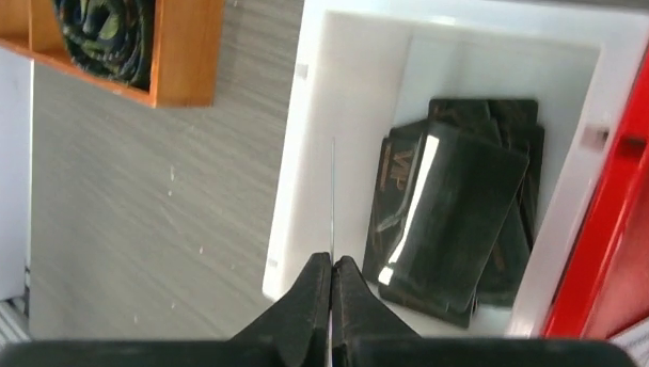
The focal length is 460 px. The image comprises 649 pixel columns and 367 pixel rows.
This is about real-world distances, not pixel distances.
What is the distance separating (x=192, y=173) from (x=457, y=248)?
21.9 cm

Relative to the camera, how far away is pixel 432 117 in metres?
0.232

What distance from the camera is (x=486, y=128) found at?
0.216 meters

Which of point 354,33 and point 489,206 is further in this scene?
point 489,206

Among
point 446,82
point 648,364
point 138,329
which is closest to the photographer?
point 648,364

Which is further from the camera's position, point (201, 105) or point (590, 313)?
point (201, 105)

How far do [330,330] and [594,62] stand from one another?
0.393 feet

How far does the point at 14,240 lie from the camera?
647 millimetres

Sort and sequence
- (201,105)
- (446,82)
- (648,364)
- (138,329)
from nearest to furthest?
1. (648,364)
2. (446,82)
3. (201,105)
4. (138,329)

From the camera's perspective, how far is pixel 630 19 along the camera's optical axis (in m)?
0.123

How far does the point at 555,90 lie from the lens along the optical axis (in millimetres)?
199

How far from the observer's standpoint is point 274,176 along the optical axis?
312mm

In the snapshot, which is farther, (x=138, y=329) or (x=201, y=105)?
(x=138, y=329)

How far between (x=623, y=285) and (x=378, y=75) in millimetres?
144

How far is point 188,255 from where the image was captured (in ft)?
1.252

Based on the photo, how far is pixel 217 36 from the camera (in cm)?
32.2

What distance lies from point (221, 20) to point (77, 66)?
10.2 centimetres

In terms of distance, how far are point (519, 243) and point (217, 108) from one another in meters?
0.224

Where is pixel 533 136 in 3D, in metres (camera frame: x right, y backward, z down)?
(0.094, -0.205, -0.021)

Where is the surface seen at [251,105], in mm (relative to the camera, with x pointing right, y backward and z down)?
(-49, -317, -53)

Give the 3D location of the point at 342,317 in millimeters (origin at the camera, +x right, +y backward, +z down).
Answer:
(4, -91, 27)

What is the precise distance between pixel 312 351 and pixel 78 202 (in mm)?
479

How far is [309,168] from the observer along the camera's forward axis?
0.204m
